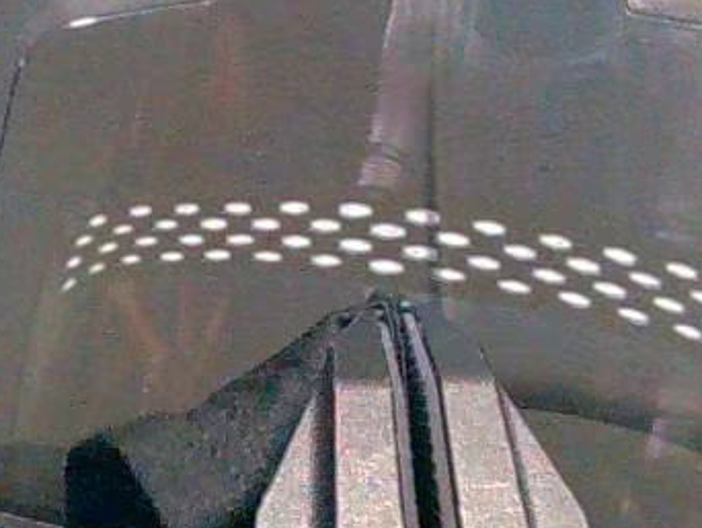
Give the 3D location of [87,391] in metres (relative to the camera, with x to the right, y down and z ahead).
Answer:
(-0.116, 0.056, 0.360)

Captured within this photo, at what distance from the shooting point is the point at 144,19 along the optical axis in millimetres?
346

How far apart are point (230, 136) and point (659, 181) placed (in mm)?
166

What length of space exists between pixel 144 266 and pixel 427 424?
0.284 meters

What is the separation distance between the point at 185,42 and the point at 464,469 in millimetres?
297

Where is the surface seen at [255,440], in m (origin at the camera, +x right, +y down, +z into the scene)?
(-0.011, 0.020, 0.097)

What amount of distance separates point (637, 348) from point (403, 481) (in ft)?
0.836

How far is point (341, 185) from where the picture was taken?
0.331 m

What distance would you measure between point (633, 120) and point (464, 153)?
0.061 meters

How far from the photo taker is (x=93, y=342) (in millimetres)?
358

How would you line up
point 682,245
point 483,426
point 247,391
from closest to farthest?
1. point 483,426
2. point 247,391
3. point 682,245

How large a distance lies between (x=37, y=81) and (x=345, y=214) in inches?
6.02

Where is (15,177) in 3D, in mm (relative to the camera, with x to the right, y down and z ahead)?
(-150, -39, 361)

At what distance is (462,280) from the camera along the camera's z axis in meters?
0.324

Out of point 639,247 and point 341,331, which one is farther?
point 639,247

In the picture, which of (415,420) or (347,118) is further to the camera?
(347,118)

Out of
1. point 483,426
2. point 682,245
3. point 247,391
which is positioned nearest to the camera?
point 483,426

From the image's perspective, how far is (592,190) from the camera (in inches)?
12.20

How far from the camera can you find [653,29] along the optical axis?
302mm

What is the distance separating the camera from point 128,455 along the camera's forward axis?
0.093 m

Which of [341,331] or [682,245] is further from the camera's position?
[682,245]

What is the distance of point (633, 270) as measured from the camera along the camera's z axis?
0.310 metres

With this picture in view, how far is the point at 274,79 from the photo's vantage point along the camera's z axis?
33.3 cm
